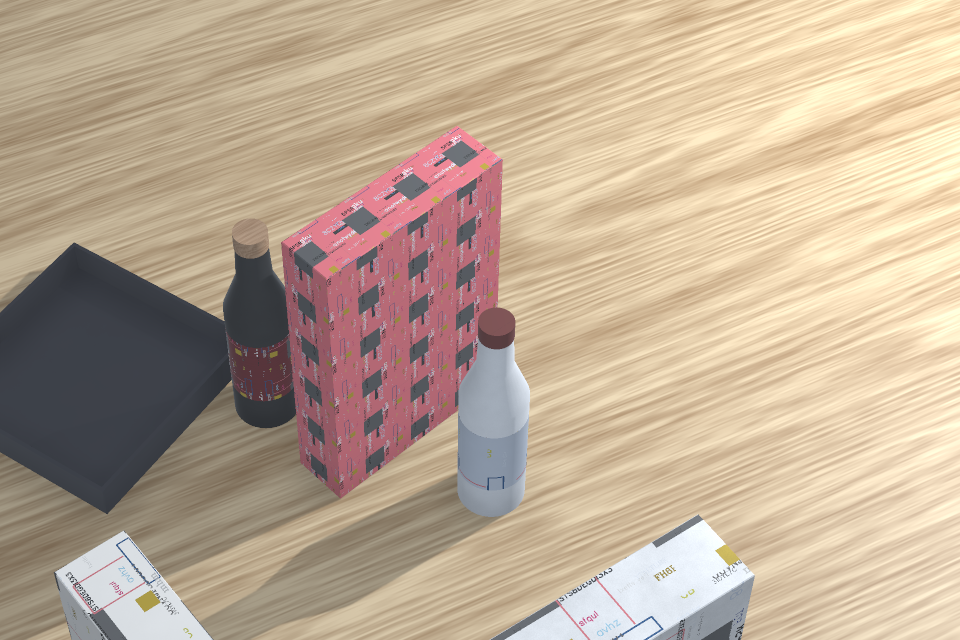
the tray at (102, 374) camera distance: 6.1 feet
3D dist the box at (391, 306) to the tray at (102, 374): 1.2 feet
the surface at (127, 108)/the surface at (492, 167) farther from lens: the surface at (127, 108)
camera-to-bottle at (258, 332) distance: 5.7 feet
estimated depth of the box at (391, 306): 5.4 feet
the surface at (602, 10) camera distance: 7.2 feet
